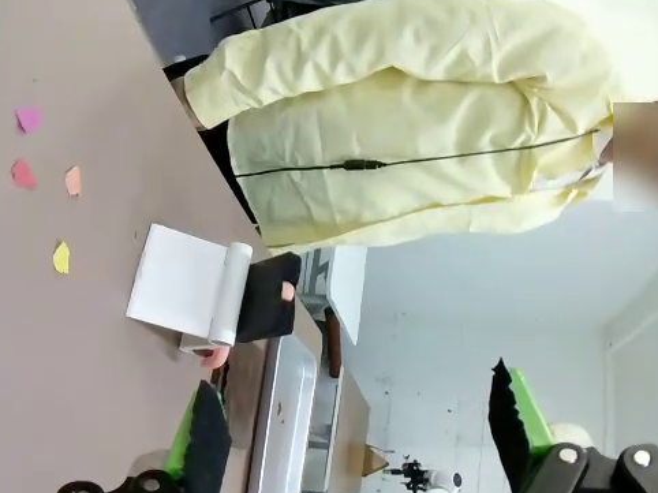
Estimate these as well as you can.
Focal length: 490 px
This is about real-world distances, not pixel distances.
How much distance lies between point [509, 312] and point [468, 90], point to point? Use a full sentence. The segment joining point [509, 312] and point [468, 90] has a length of 3.425 meters.
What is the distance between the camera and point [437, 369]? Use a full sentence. Point [437, 369] appears at a camera distance of 3.812 meters.
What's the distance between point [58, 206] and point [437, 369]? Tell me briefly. Straight-line distance, point [58, 206] to point [437, 369]: 3.765 meters.
